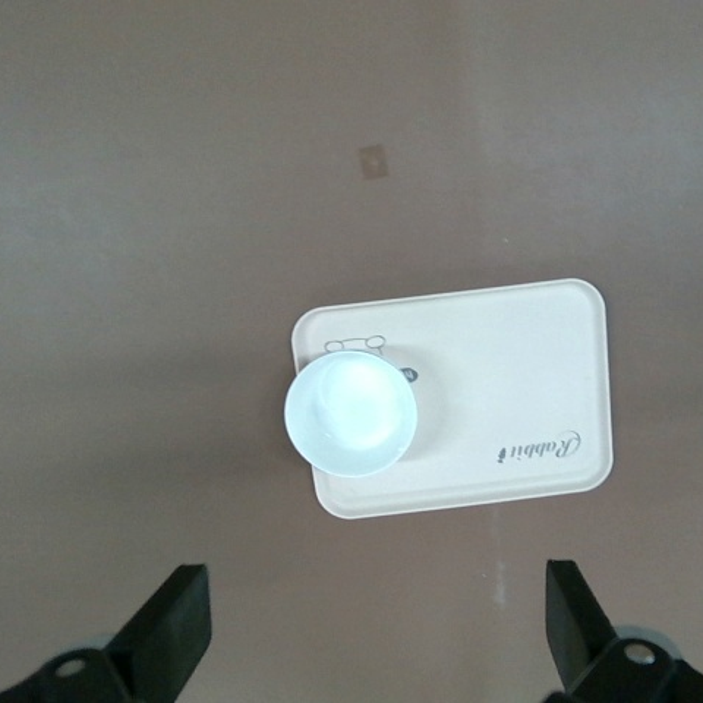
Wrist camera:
Input: Grasp planning: width of the light blue cup? In inches, please.
Output: 4.8 in
Input: What depth would a depth sensor at the camera report for the light blue cup? In inches, please.
Output: 22.0 in
